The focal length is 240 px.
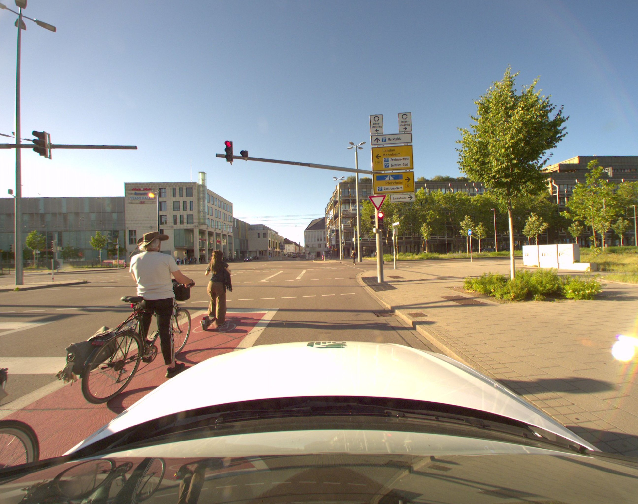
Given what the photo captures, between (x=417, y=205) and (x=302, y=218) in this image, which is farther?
(x=417, y=205)

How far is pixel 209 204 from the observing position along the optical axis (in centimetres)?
6937

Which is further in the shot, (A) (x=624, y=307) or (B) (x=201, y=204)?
(B) (x=201, y=204)

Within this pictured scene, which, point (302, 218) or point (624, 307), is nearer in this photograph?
point (624, 307)

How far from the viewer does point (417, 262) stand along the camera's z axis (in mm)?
25516

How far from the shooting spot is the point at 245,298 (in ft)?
25.8

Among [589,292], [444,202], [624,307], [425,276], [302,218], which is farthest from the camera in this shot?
[444,202]

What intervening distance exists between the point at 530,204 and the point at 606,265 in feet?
194

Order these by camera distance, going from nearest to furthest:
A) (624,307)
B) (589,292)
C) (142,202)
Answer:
(624,307)
(589,292)
(142,202)

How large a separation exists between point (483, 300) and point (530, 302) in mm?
958

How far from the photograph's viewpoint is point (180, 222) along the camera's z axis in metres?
61.5

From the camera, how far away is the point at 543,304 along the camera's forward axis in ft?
18.2

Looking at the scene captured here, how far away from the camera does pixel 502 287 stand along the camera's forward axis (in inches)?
253

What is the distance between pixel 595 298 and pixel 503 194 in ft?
11.2

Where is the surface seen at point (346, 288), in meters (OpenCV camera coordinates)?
(0.94, 1.51, 9.63)

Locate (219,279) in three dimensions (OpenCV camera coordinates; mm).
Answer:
(-2243, 613, 5156)

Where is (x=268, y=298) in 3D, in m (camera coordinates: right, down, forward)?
(-1.80, 1.55, 7.81)

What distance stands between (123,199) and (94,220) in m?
8.67

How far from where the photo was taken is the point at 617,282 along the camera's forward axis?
7.69 meters

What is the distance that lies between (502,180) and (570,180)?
93809 millimetres

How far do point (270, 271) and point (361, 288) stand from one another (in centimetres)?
1166

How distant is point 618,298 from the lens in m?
5.70

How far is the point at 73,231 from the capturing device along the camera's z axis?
5928 centimetres
